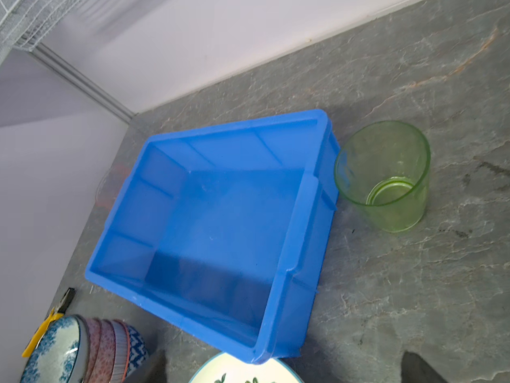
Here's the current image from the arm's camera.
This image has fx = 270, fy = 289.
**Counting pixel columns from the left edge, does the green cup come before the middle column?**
no

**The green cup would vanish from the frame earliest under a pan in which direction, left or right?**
left

